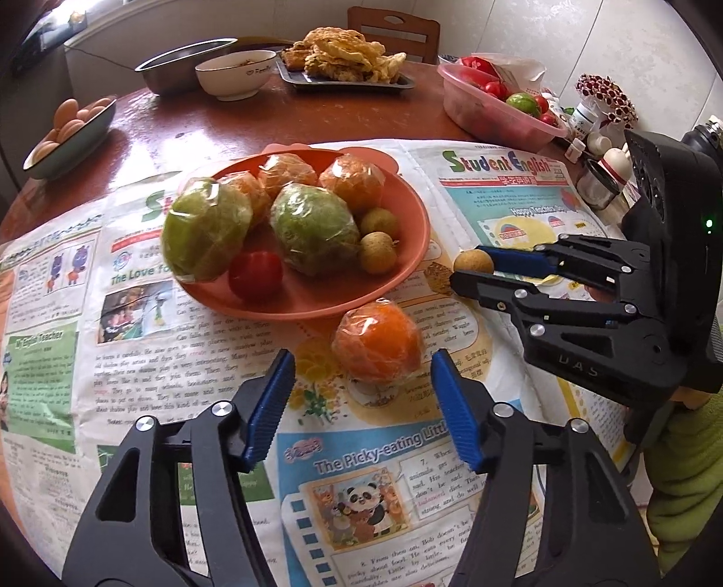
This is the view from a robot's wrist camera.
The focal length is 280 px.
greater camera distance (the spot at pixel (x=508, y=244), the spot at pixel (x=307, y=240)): spot at pixel (x=508, y=244)
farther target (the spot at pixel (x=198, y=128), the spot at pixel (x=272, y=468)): spot at pixel (x=198, y=128)
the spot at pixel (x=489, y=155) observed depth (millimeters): 268
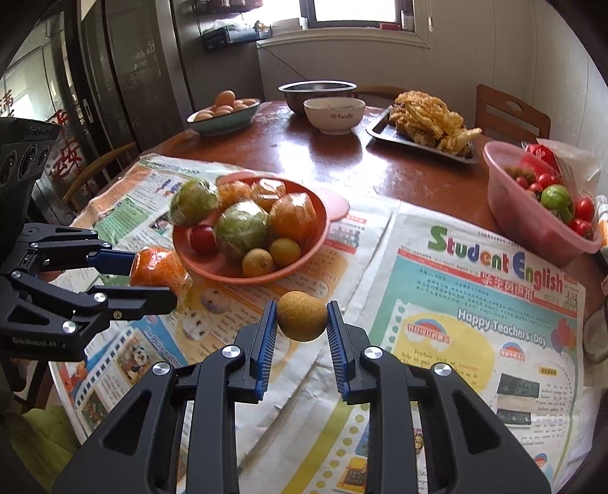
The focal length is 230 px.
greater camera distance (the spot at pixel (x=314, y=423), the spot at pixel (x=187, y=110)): spot at pixel (x=187, y=110)
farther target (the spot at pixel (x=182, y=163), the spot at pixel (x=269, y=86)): spot at pixel (x=269, y=86)
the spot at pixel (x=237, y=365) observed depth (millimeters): 74
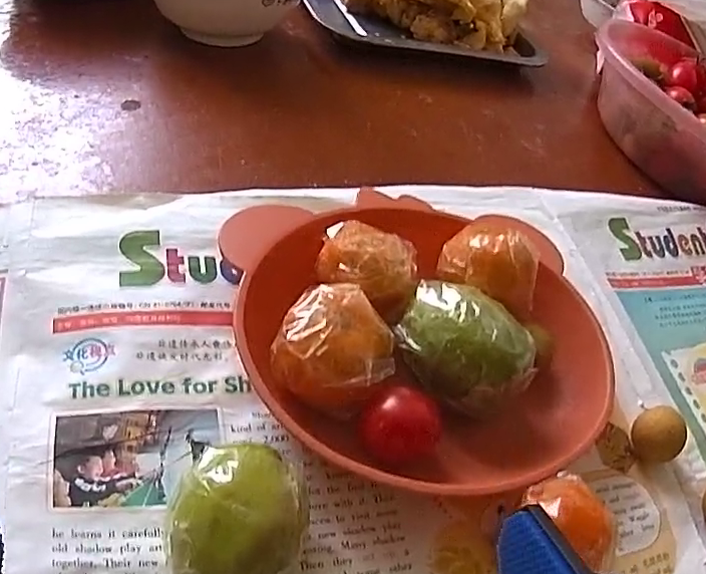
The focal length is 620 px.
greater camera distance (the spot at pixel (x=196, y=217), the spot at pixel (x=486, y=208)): spot at pixel (x=486, y=208)
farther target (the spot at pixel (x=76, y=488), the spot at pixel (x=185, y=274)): spot at pixel (x=185, y=274)
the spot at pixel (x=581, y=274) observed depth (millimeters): 319
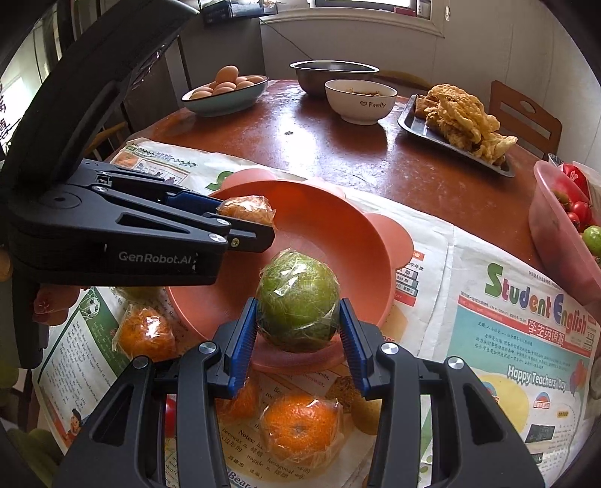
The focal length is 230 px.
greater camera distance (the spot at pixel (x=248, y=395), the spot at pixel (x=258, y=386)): spot at pixel (x=258, y=386)
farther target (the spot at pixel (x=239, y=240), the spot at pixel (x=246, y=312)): spot at pixel (x=239, y=240)
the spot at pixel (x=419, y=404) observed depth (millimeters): 46
